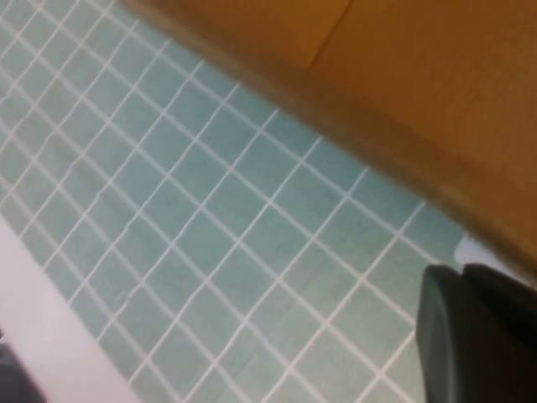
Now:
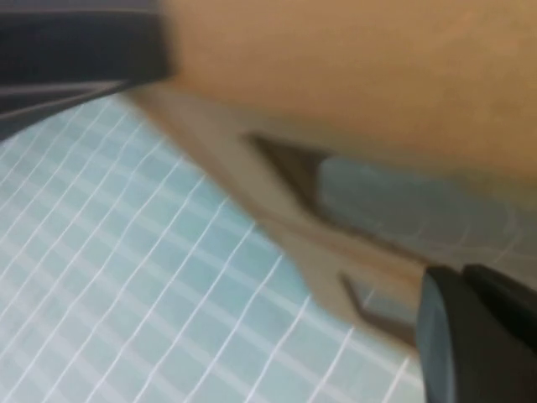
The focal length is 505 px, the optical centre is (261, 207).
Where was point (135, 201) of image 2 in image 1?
out of view
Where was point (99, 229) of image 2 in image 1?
out of view
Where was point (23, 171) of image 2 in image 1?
out of view
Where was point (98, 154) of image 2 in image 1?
out of view
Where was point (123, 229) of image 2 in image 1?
out of view
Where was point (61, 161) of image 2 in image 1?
out of view
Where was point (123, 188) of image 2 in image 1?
out of view
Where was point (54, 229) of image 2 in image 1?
out of view
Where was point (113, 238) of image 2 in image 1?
out of view
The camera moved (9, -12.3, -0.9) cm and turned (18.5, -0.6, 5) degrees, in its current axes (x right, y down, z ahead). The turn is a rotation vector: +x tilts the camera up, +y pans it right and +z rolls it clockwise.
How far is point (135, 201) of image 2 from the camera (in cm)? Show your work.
Match in image 1: out of view, so can't triangulate
Depth by eye ≈ 60.1 cm
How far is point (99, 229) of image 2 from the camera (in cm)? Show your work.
Match in image 1: out of view, so can't triangulate
Depth by eye ≈ 60.2 cm
